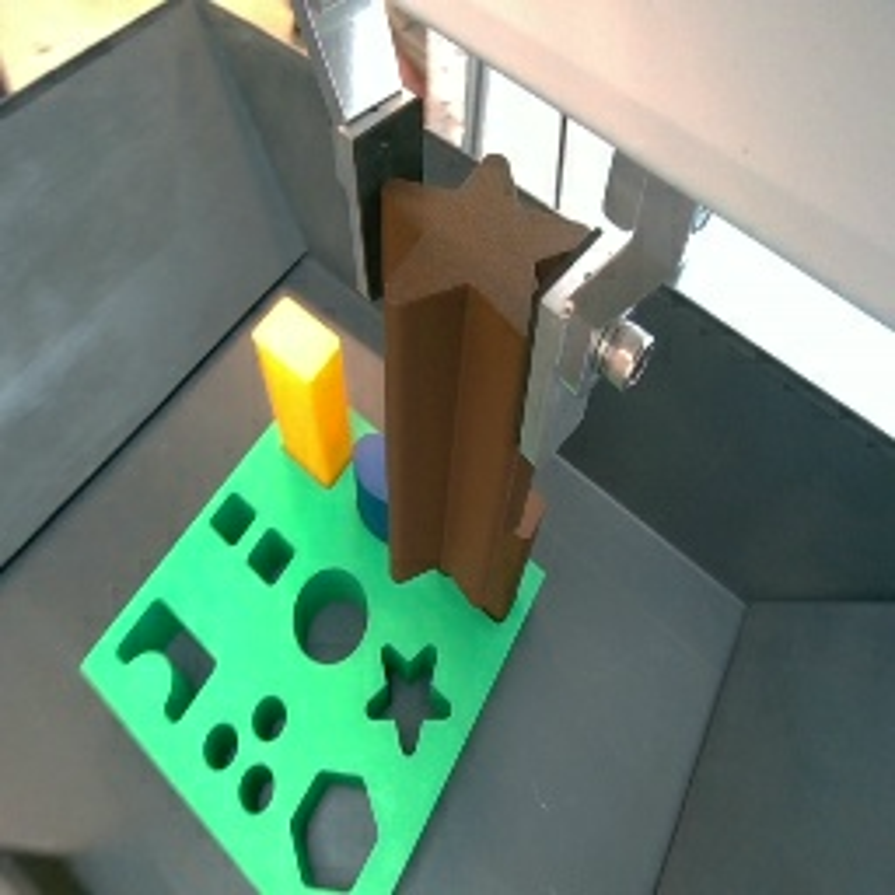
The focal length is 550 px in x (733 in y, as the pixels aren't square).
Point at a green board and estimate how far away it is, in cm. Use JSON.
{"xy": [225, 666], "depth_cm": 36.3}
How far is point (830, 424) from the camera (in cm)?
34.9
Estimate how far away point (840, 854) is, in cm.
30.6
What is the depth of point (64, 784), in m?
0.37
